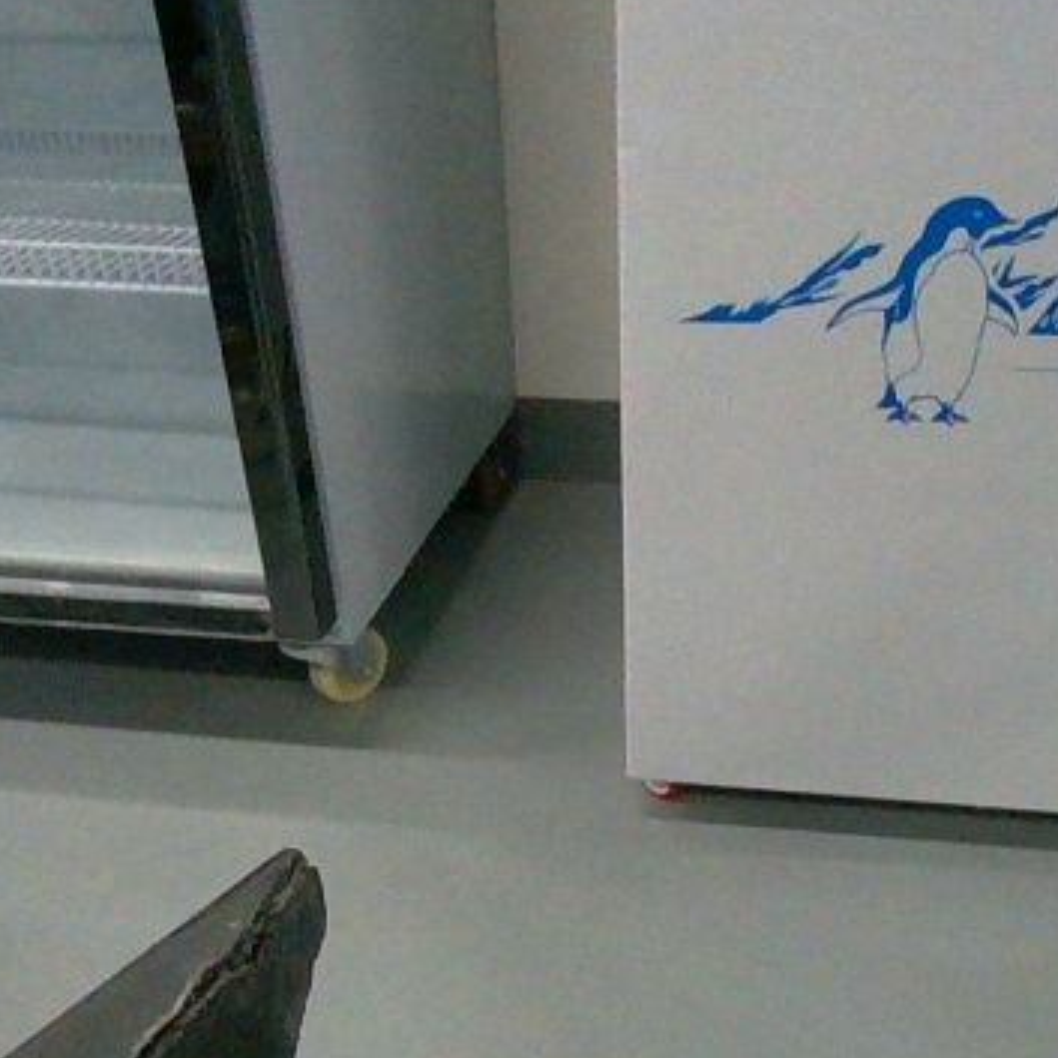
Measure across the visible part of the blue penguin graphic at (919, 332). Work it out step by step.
Physical size: about 12.2 cm
Edge pixels: (878, 406), (992, 205)
Size in pixels = sqrt((992 - 878)^2 + (406 - 205)^2) = 231 px
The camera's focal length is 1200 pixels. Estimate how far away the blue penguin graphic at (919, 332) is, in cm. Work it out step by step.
Depth = focal length * physical size / size in pixels = 1200 * 12.2 / 231 = 63.4 cm
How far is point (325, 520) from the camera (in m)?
0.812
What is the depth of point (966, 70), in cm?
59.2
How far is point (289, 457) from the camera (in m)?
0.774
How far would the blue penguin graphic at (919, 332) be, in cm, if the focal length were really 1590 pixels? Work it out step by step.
Depth = focal length * physical size / size in pixels = 1590 * 12.2 / 231 = 84.0 cm
